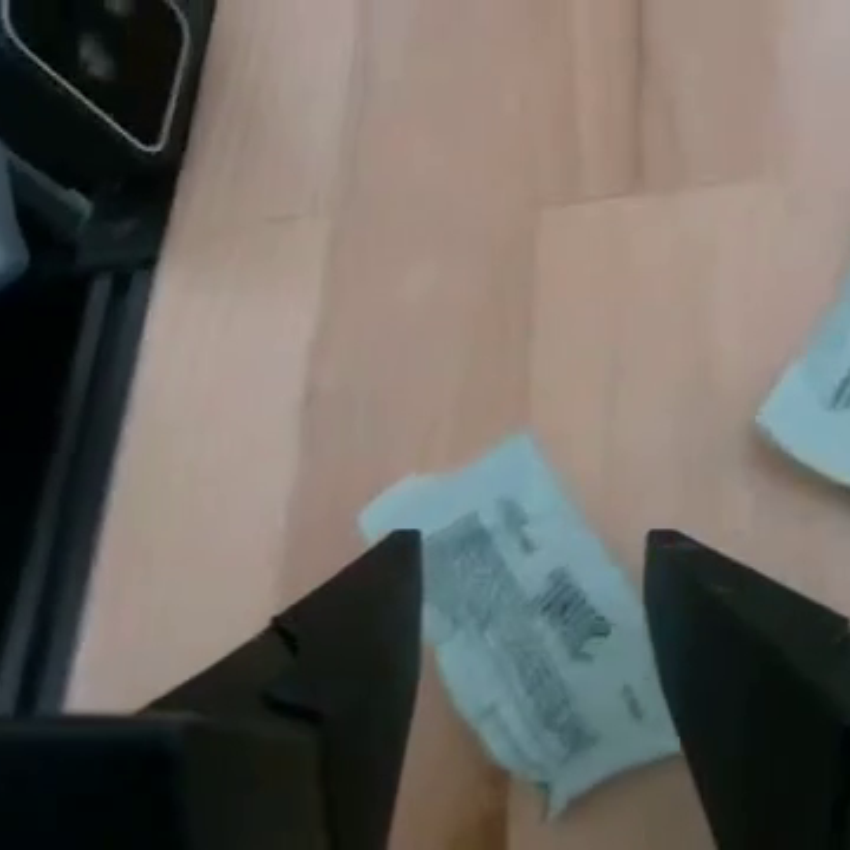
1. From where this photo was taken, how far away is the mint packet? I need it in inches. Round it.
Looks like 5 inches.
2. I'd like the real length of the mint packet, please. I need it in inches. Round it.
Probably 2 inches.
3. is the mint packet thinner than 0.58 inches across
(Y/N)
N
